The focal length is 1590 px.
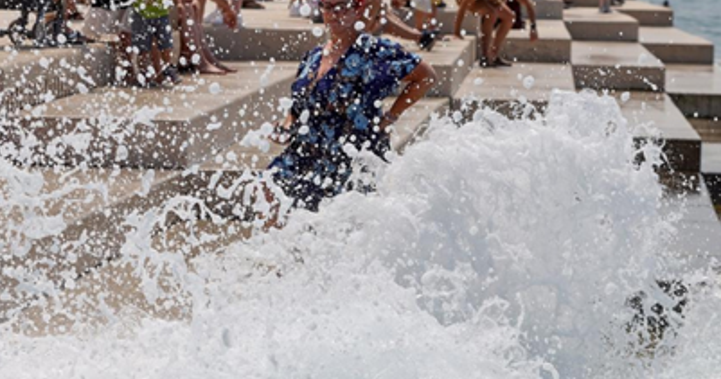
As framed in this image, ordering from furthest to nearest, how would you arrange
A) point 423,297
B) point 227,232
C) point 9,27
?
point 9,27
point 227,232
point 423,297

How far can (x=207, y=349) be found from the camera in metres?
5.97

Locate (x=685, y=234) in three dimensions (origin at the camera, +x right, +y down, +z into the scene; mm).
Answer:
(1864, 257, 9167)

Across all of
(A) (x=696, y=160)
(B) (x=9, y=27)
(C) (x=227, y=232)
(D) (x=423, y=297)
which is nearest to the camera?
(D) (x=423, y=297)

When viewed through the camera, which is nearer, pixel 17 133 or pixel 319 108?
pixel 319 108

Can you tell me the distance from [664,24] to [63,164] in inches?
835

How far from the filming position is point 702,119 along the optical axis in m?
16.6

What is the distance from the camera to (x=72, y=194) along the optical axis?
7.67m

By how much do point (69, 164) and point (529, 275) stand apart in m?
2.74

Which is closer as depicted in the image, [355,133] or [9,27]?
[355,133]

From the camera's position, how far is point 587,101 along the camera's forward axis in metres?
7.85

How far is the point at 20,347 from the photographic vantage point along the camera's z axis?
5.87 meters

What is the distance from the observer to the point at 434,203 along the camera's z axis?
7.17 metres

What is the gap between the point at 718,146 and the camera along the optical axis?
14.0m

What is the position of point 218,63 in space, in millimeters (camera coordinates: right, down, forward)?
(-1036, -918, 11546)

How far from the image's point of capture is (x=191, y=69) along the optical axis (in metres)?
11.3

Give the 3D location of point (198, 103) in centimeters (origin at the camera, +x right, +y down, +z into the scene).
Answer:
(-97, -52, 951)

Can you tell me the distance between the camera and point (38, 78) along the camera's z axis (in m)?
9.34

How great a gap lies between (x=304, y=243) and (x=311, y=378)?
3.94 ft

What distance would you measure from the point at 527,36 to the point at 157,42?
7.43 metres

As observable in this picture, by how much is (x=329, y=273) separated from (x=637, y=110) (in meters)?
7.84

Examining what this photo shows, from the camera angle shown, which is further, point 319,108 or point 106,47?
point 106,47

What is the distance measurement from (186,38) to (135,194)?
352cm
